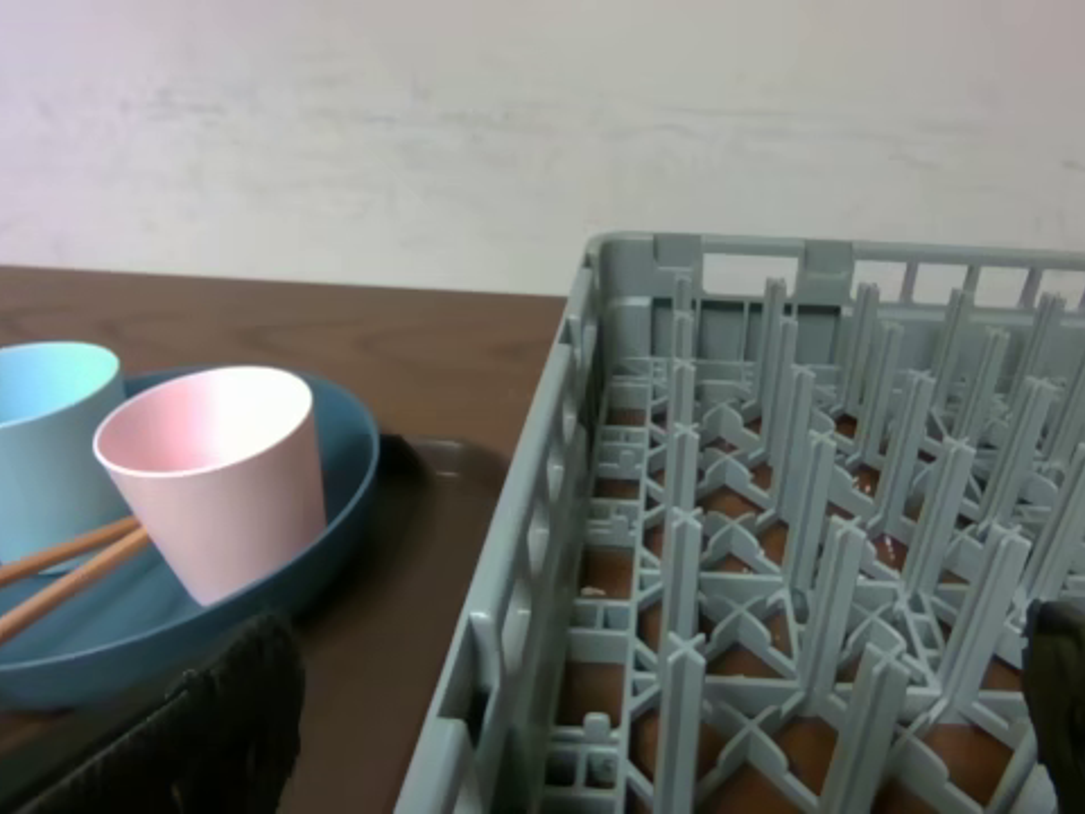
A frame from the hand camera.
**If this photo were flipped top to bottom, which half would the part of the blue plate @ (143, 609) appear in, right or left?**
left

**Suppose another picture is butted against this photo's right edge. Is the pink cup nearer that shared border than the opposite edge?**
no

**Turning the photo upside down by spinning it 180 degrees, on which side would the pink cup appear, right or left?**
right

